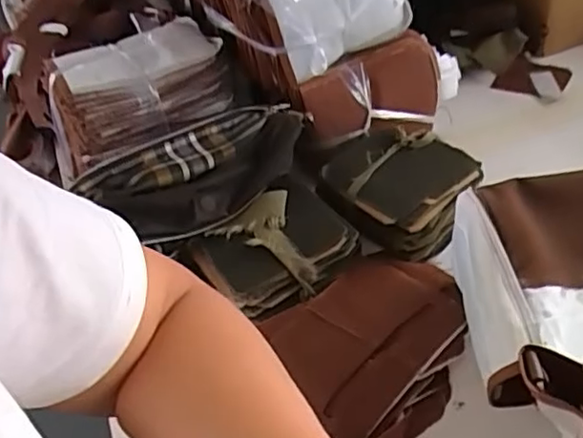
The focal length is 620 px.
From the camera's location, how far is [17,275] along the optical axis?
0.777 ft

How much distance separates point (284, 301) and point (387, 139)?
0.744 ft

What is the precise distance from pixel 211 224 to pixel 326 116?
0.21 meters

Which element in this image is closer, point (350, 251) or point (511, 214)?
point (511, 214)

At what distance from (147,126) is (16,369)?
0.49 m

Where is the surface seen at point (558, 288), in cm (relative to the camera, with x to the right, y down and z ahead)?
(21.1, 5.5, 48.0)

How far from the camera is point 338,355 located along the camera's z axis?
560 mm

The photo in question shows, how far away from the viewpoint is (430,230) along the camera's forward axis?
0.64 metres

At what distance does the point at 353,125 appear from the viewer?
0.75 m

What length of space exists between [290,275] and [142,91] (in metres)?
0.27

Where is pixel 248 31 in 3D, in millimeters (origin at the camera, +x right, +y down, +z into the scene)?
(-48, -211, 694)

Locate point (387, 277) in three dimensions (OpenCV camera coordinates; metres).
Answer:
(0.097, 0.058, 0.622)

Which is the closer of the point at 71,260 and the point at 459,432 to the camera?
the point at 71,260

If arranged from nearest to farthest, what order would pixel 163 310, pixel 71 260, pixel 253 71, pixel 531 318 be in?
pixel 71 260, pixel 163 310, pixel 531 318, pixel 253 71

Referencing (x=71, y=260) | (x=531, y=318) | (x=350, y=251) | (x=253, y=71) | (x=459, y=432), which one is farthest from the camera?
(x=253, y=71)

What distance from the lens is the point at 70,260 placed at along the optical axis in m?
0.26

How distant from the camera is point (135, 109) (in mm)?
702

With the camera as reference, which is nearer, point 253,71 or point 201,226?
point 201,226

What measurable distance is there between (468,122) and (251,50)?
0.999 ft

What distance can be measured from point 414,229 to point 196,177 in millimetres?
226

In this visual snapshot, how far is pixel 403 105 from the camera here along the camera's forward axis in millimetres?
784

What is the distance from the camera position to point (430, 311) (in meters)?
0.58

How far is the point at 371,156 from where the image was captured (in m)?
0.68
